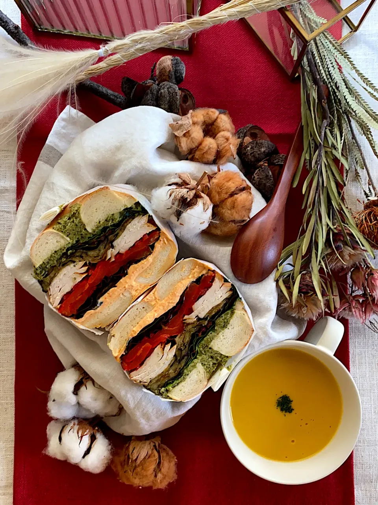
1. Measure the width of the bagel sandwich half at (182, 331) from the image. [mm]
108 millimetres
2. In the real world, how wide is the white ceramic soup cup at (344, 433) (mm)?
114 millimetres
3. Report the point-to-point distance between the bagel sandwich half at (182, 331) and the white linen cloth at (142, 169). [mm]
132 millimetres
